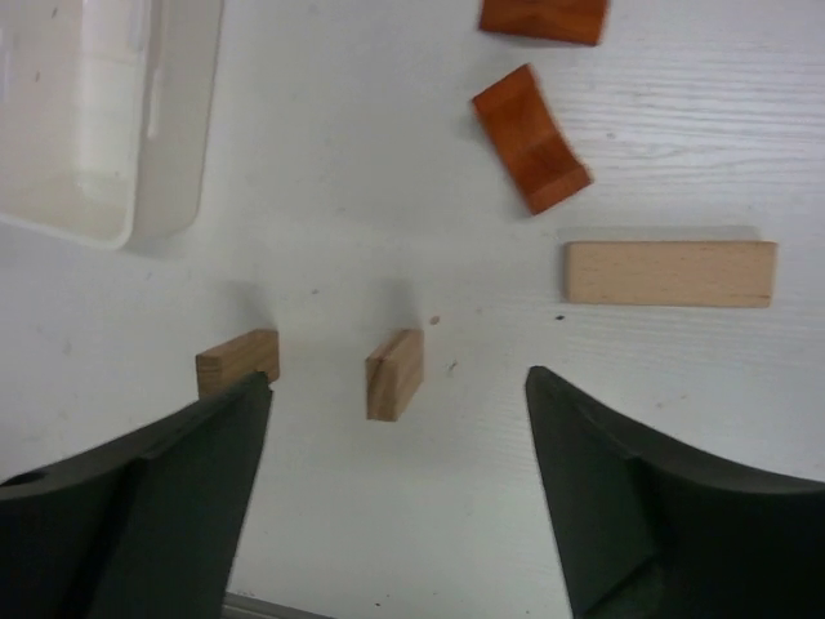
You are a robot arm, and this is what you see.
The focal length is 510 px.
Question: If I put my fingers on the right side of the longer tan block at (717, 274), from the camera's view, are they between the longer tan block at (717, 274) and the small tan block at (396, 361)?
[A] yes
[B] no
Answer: B

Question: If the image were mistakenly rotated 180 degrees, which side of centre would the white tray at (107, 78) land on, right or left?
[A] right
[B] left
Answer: A

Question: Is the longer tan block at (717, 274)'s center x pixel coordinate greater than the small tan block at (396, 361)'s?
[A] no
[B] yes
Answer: B

